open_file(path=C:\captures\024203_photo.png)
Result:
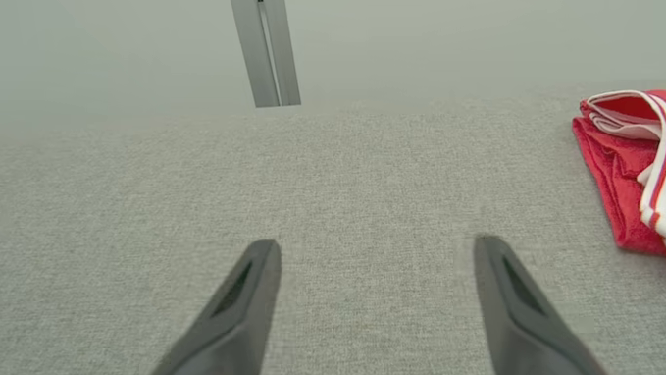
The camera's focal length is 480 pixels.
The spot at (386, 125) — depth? 15.8 inches
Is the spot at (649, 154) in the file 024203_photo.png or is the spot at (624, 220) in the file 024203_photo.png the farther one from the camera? the spot at (649, 154) in the file 024203_photo.png
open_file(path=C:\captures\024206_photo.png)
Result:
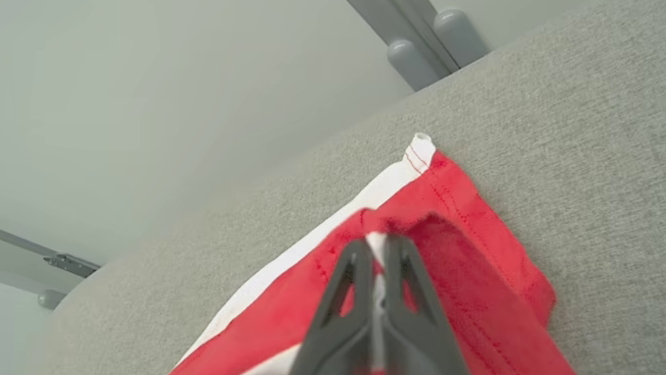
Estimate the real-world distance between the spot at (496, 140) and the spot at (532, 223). 2.3 inches
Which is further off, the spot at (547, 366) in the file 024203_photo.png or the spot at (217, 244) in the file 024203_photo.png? the spot at (217, 244) in the file 024203_photo.png
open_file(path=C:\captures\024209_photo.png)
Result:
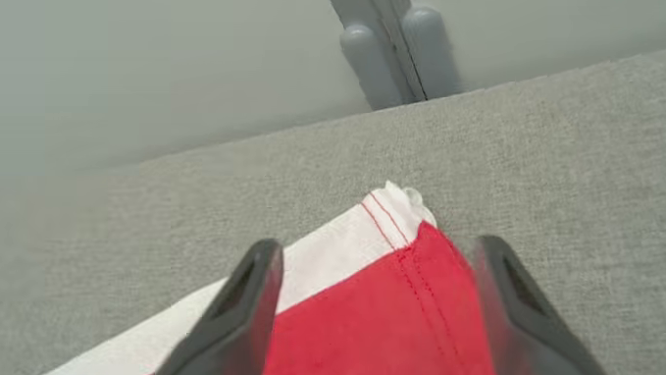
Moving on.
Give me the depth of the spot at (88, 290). 9.8 inches
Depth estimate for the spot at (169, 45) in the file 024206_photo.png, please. 25.3 inches
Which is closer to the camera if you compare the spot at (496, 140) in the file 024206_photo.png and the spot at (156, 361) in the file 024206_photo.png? the spot at (496, 140) in the file 024206_photo.png
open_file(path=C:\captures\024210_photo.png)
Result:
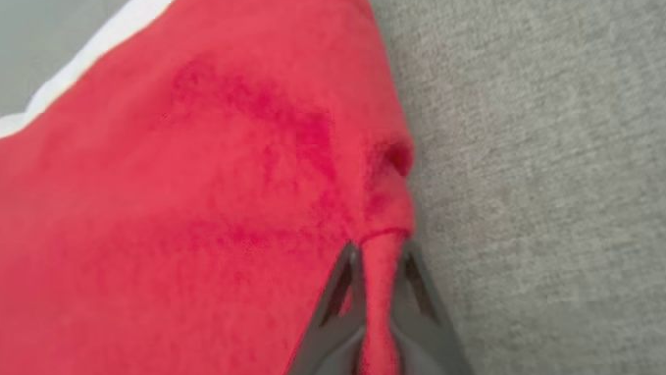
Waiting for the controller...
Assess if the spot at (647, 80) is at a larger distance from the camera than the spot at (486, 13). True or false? false
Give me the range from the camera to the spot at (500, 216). 4.4 inches
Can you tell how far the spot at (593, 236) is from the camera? 3.9 inches
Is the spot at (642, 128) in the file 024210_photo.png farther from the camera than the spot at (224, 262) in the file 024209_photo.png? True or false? false
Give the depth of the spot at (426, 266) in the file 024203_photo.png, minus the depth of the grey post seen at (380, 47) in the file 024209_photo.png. -9.3 inches
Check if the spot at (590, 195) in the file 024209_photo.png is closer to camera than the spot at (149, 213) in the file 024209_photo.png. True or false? true
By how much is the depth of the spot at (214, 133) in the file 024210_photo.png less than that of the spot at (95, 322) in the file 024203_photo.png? 3.6 inches
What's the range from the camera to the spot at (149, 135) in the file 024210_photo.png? 6.7 inches
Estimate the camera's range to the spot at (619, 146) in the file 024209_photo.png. 7.3 inches
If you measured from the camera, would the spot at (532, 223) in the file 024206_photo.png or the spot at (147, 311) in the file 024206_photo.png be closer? the spot at (532, 223) in the file 024206_photo.png
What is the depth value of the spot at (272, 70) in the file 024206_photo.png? 25.8 inches
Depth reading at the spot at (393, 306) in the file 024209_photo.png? 6.9 inches
